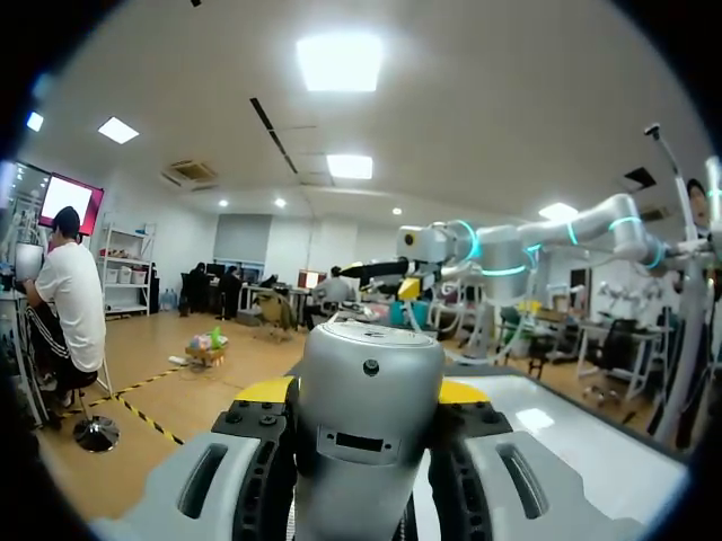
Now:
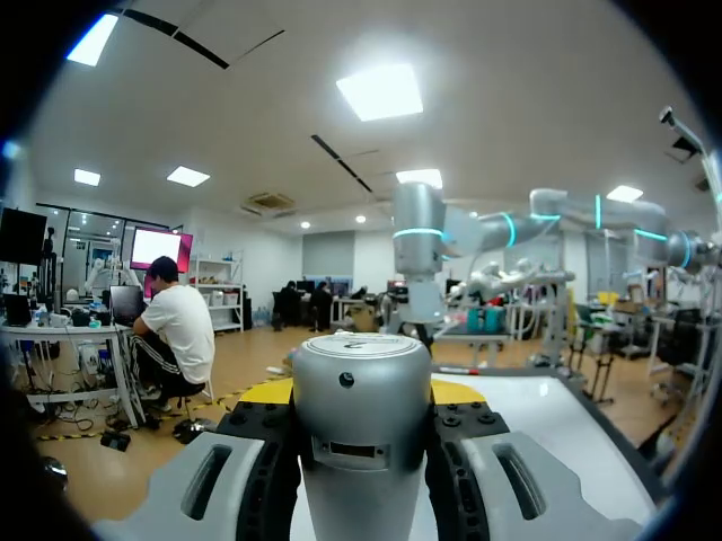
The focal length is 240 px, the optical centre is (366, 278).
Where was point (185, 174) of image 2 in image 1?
[116, 127]
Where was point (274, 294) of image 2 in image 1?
[183, 276]
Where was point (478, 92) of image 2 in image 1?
[440, 84]
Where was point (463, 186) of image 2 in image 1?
[393, 180]
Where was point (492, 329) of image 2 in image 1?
[419, 326]
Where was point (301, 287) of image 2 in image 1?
[211, 271]
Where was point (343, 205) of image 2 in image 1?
[265, 185]
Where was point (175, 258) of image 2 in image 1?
[81, 215]
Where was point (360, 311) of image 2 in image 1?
[269, 300]
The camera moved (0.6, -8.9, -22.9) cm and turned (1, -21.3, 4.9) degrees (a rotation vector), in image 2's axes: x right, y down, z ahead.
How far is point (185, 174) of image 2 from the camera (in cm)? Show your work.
In image 1: (116, 127)
Lens distortion: too large to triangulate
Estimated depth ~ 248.9 cm
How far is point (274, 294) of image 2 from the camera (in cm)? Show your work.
In image 1: (183, 276)
Lens distortion: too large to triangulate
Estimated depth ~ 544.8 cm
